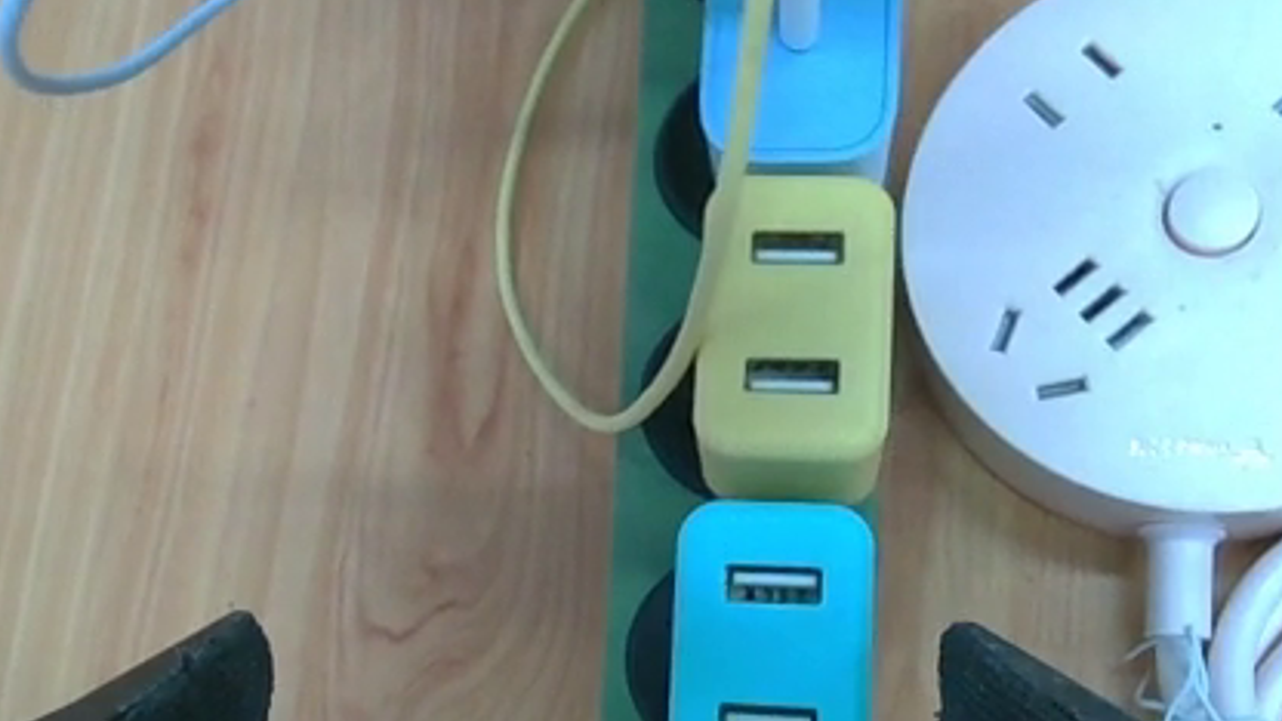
The blue plug at pixel 778,577 vs the round white socket at pixel 1243,198, which is nearer the lens? Format: JSON
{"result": "blue plug"}
What's the z-distance of the yellow plug at pixel 790,405 from the camera (millimetres)? Format: JSON
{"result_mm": 160}
How long is the yellow plug at pixel 790,405, measured along its longest visible side (millimetres)? Format: JSON
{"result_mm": 44}
How wide is the yellow plug at pixel 790,405 from the gripper's point of view (millimetres)? Format: JSON
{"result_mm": 25}
